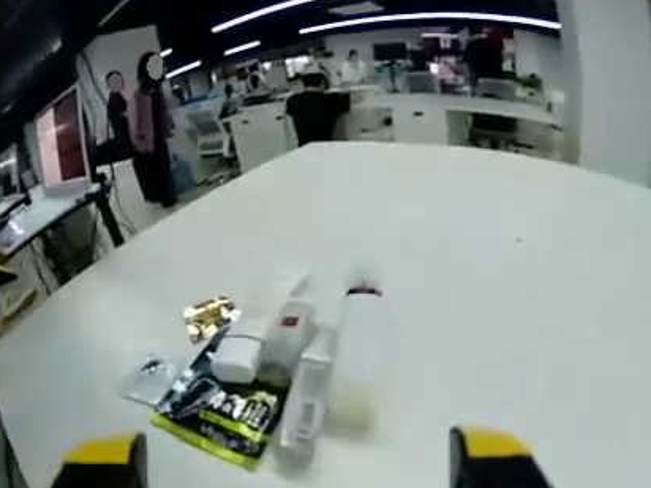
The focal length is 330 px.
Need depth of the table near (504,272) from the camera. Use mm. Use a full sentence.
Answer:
The camera is separated from the table near (504,272) by 372 mm.
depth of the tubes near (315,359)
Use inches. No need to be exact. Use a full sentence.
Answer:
From the viewpoint of this photo, the tubes near (315,359) is 10 in away.
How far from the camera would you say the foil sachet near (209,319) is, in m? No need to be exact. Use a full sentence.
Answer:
The range from the camera to the foil sachet near (209,319) is 0.36 m.
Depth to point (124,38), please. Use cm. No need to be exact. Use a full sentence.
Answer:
The depth of point (124,38) is 353 cm.
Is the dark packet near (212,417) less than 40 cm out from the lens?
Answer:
Yes.
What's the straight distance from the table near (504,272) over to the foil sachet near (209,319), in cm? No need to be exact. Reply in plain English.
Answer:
Straight-line distance, the table near (504,272) to the foil sachet near (209,319): 36 cm.
